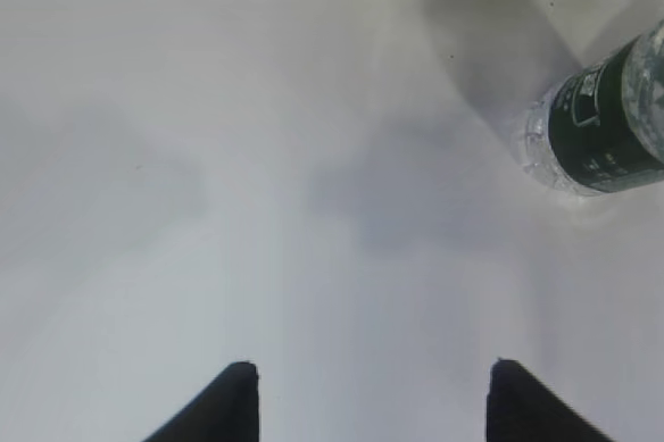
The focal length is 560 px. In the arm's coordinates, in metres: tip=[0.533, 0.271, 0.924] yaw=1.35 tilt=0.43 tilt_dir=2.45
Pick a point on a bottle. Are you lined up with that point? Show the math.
Bottle: at (640, 119)
Going straight down, the gripper lands at: (309, 326)
Error right in the image ≈ 0.103 m
Error up in the image ≈ 0.080 m
Image right, in the arm's axes = (cos(yaw), sin(yaw)) = (cos(1.35), sin(1.35)) = (0.219, 0.976)
Image up, in the arm's axes = (-sin(yaw), cos(yaw)) = (-0.976, 0.219)
Move = error right × image right + error up × image up = 0.103 × (0.219, 0.976) + 0.080 × (-0.976, 0.219) = (-0.056, 0.118) m
New position = tip + move = (0.533, 0.271) + (-0.056, 0.118) = (0.477, 0.389) m
Length of the move = √((-0.056)² + 0.118²) = 0.131 m
Lined up (within 0.02 m)? 0.131 ≥ 0.02, so no
